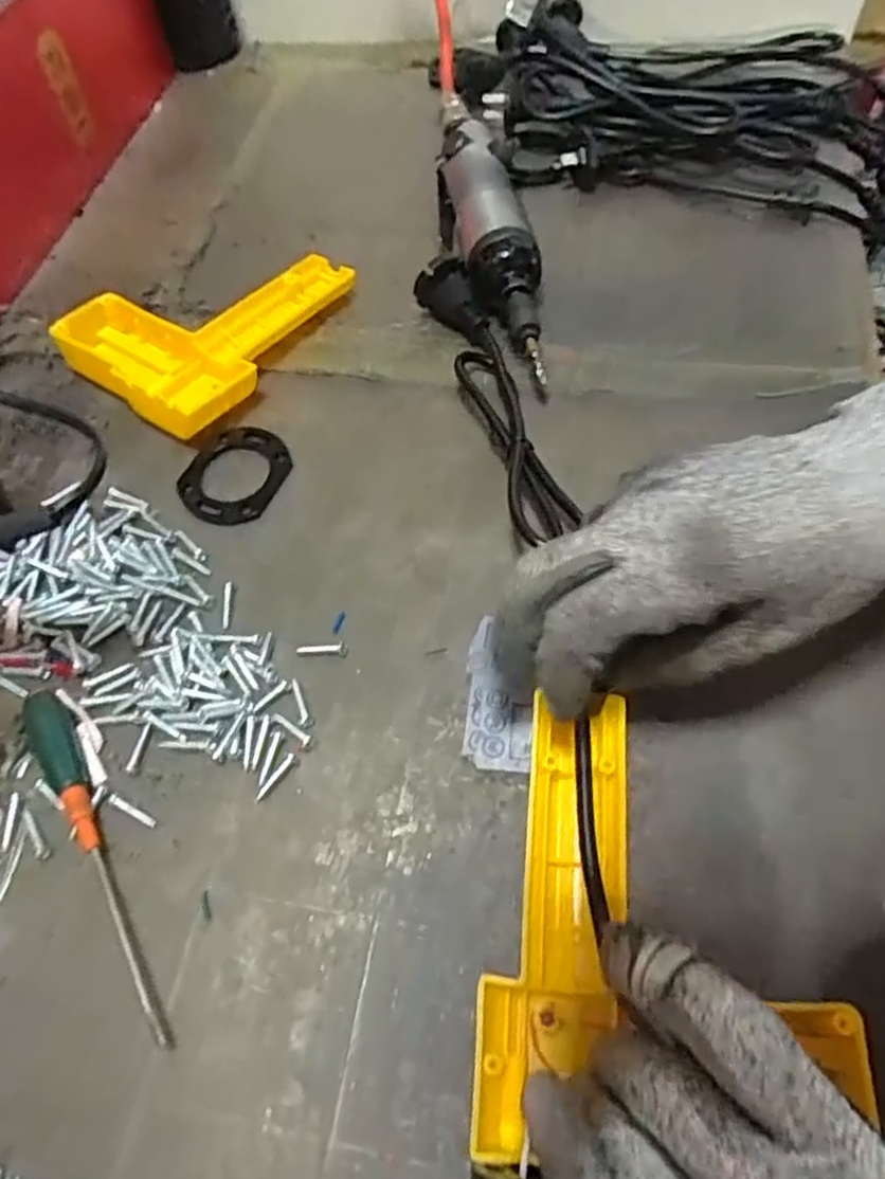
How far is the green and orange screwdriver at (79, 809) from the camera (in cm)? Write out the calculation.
Edge pixels: (45, 689), (158, 1044)
Real span across the line of sight ≈ 14.2 cm
Apparent span = √((158 − 45)² + (1044 − 689)²) = 373 px
Focal length ≈ 760 px
Distance from the camera = focal length × real span / apparent span = 760 × 14.2 / 373 = 28.9 cm
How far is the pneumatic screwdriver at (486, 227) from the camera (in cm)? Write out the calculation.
Edge pixels: (453, 93), (544, 398)
Real span across the line of sight ≈ 19.1 cm
Apparent span = √((544 − 453)² + (398 − 93)²) = 318 px
Distance from the camera = focal length × real span / apparent span = 760 × 19.1 / 318 = 45.6 cm
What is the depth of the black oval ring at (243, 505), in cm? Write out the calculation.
Edge pixels: (269, 431), (202, 521)
Real span across the line of sight ≈ 5.8 cm
Apparent span = √((269 − 202)² + (521 − 431)²) = 112 px
Distance from the camera = focal length × real span / apparent span = 760 × 5.8 / 112 = 39.4 cm
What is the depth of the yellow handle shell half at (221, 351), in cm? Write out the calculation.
Edge pixels: (48, 333), (355, 276)
Real span across the line of sight ≈ 17.9 cm
Apparent span = √((355 − 48)² + (333 − 276)²) = 312 px
Distance from the camera = focal length × real span / apparent span = 760 × 17.9 / 312 = 43.6 cm
